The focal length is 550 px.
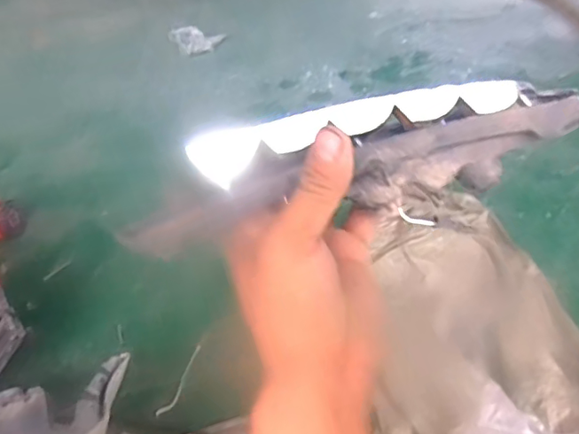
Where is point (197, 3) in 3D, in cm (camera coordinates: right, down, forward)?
(-29.1, -67.5, 175.4)

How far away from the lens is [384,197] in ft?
0.948

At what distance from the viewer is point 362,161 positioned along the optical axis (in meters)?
0.277

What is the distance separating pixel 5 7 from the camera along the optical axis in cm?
172.9

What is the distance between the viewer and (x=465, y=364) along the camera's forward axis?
0.729m

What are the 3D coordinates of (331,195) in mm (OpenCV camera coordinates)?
(19, -10, 255)

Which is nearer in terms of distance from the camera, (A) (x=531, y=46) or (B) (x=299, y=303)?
(B) (x=299, y=303)

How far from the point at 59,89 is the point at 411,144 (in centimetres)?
133.9

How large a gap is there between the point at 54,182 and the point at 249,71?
54.1cm

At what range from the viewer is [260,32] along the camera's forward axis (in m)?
1.503

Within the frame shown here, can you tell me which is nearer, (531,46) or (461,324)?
(461,324)

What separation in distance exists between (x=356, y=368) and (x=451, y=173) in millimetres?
115

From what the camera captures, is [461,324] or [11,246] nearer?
[461,324]

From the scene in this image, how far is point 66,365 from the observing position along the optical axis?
2.795ft

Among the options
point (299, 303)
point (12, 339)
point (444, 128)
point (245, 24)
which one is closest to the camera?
point (299, 303)

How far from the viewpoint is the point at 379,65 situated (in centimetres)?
136.5

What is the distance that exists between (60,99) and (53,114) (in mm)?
79

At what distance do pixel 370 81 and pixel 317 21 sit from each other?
31.4 cm

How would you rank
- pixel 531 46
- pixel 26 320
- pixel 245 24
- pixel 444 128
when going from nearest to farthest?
pixel 444 128 < pixel 26 320 < pixel 531 46 < pixel 245 24

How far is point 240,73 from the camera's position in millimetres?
1360

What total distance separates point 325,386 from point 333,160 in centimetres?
10.3

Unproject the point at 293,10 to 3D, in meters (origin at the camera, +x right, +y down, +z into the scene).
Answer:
(0.013, -0.595, 1.590)

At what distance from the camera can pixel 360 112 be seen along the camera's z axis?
290 millimetres
